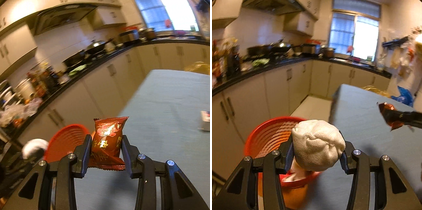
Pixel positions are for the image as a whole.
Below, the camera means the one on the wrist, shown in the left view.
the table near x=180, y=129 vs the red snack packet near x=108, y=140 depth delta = 0.08 meters
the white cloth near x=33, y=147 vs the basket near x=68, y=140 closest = The white cloth
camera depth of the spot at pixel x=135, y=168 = 0.06 meters
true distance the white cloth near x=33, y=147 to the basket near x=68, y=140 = 0.26 meters
